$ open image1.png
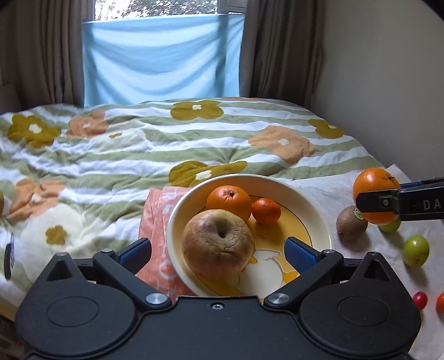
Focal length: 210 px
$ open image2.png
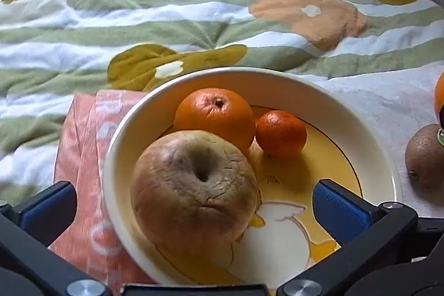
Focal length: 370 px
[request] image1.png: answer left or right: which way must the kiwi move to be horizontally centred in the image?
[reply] left
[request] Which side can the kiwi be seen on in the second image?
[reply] right
